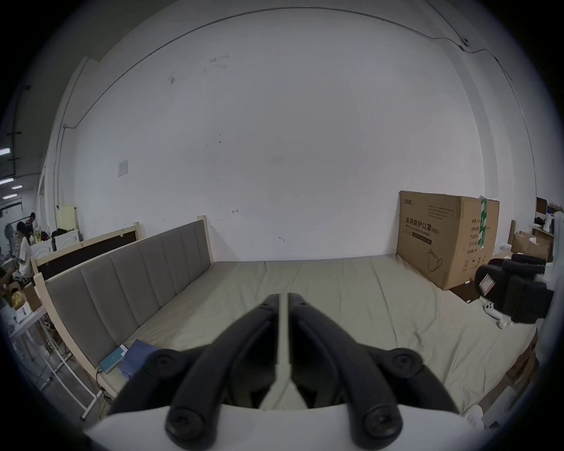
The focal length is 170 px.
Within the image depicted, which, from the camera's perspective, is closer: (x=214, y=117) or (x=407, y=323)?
(x=407, y=323)

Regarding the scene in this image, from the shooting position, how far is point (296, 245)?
3.960 feet

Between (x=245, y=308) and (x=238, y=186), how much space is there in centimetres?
82.5

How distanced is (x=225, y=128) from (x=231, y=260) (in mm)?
1026

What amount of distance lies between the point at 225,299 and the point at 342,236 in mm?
882

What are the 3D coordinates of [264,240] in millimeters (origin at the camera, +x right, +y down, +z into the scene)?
(-130, 103, 1221)

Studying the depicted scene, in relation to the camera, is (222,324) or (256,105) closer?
(222,324)

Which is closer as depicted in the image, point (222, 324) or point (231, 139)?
point (222, 324)

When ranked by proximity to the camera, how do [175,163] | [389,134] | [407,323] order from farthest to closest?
[175,163] > [389,134] > [407,323]

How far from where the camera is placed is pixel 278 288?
0.849 meters

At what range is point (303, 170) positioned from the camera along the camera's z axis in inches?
43.29

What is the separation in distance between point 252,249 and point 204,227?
408 millimetres

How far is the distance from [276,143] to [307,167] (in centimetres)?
27.4

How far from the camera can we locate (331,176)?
1090 mm

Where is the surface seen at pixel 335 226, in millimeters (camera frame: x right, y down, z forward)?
(381, 4, 1155)

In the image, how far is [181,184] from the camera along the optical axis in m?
1.193

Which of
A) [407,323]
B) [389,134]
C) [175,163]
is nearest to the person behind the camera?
[407,323]

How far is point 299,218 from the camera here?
1169mm

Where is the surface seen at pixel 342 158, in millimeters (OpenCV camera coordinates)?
(418, -472, 1054)

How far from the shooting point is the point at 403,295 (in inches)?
24.78

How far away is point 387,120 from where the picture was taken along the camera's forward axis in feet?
3.075

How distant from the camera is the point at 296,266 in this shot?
109.8 centimetres

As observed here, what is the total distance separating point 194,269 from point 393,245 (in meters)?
1.478
